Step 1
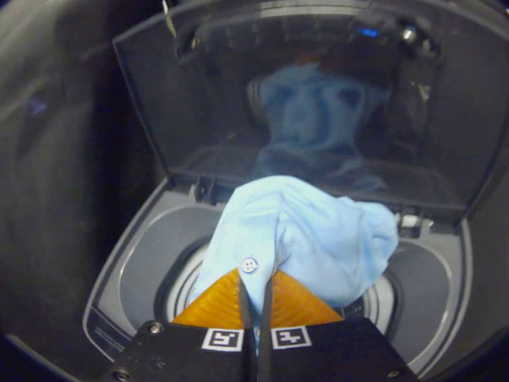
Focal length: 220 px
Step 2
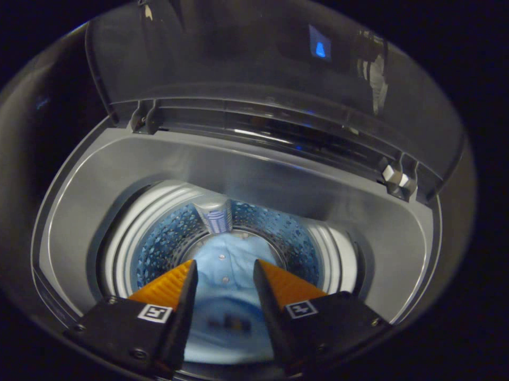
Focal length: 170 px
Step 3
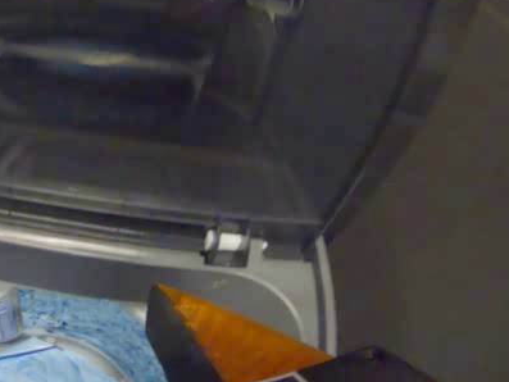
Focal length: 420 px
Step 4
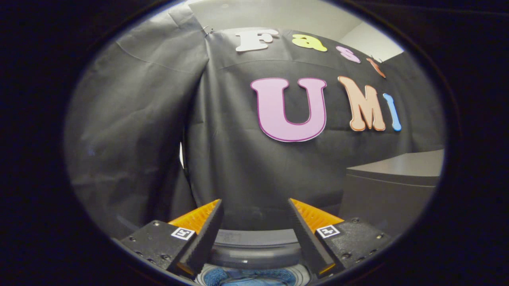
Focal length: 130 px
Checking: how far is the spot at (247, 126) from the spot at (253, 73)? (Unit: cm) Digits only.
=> 21.1
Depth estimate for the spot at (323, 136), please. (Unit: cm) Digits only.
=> 32.5
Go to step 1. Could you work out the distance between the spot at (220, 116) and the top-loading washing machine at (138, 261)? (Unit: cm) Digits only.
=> 20.0
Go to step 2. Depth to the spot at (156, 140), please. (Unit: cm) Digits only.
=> 10.9
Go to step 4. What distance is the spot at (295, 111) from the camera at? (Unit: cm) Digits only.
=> 33.5
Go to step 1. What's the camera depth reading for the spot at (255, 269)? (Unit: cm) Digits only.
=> 12.1
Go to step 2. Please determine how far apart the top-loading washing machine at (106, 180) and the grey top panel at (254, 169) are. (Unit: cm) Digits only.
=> 13.9
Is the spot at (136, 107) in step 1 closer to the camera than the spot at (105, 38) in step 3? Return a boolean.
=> false
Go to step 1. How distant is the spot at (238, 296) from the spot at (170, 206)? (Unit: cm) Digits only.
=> 17.5
